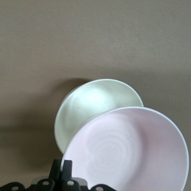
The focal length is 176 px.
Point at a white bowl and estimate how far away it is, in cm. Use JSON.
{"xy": [92, 104], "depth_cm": 24.3}
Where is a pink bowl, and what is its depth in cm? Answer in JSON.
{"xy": [131, 158], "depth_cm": 18.4}
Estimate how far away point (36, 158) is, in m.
0.255
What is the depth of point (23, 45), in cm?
21.2
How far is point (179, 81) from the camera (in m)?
0.272
